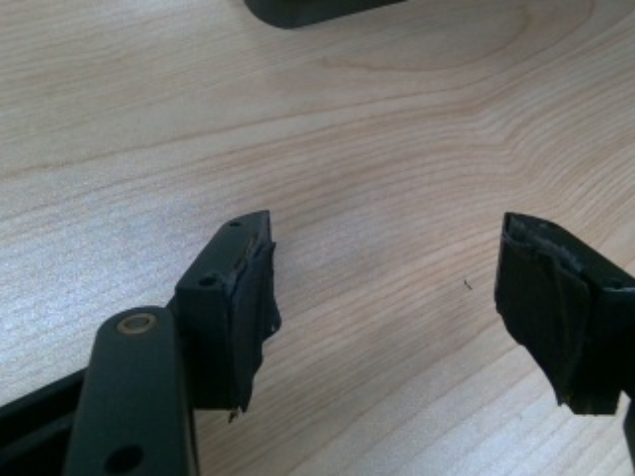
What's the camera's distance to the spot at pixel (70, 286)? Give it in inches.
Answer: 4 inches or so.
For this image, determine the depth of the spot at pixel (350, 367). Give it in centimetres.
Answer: Somewhere near 12 centimetres.
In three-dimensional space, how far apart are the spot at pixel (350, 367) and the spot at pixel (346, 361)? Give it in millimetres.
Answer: roughly 2 millimetres
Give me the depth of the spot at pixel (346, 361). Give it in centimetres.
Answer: Close to 12 centimetres.
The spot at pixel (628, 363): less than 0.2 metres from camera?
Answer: yes
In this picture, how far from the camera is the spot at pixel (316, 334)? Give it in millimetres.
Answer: About 117 millimetres.
